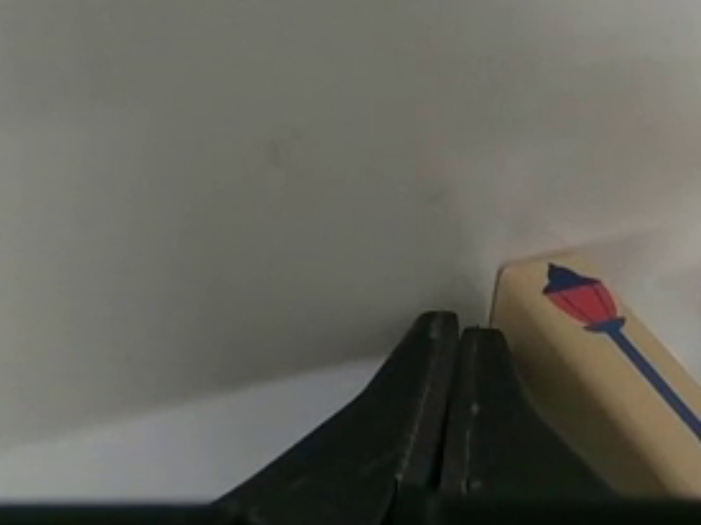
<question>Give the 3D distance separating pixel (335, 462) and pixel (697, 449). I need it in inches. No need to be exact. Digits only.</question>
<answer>2</answer>
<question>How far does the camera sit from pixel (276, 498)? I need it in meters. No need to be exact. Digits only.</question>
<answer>0.08</answer>
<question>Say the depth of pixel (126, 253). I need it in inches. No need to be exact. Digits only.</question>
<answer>5</answer>
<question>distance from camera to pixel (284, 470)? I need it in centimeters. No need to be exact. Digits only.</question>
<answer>9</answer>
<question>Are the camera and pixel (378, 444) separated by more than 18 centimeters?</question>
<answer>No.</answer>
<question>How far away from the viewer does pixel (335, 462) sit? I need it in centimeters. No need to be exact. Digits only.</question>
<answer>9</answer>
